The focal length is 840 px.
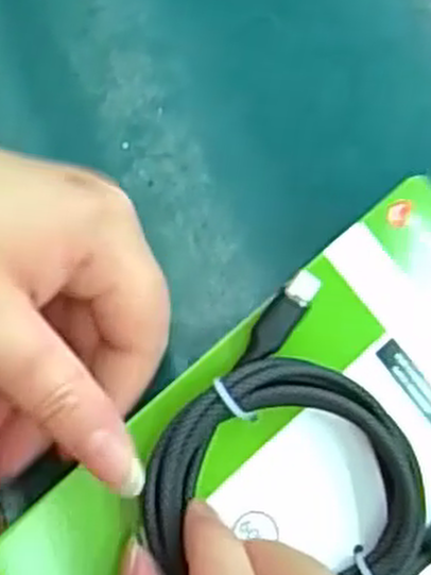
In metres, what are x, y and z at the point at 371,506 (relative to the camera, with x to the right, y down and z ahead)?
(0.048, 0.066, 0.272)

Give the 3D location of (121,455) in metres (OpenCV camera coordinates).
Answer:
(-0.026, 0.044, 0.237)

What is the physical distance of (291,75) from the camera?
0.32 metres

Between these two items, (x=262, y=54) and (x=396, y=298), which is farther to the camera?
(x=262, y=54)

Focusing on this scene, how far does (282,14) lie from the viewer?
0.32 meters

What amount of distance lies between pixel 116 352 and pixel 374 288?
8.7cm

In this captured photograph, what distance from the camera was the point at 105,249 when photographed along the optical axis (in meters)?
0.23

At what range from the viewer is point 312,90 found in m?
0.32

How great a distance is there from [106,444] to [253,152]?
0.13m

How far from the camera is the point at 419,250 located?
11.08 inches

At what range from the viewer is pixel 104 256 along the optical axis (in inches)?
9.17

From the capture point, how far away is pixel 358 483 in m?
0.27

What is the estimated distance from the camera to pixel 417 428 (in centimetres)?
27.7

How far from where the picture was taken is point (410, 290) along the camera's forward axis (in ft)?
0.92

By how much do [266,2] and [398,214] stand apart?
4.18 inches

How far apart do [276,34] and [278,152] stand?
49mm

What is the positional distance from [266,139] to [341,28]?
54 mm

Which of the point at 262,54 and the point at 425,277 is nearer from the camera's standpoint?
the point at 425,277

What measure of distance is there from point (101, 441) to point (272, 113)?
144 millimetres

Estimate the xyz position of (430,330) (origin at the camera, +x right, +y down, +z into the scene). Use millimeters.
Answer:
(70, 13, 281)
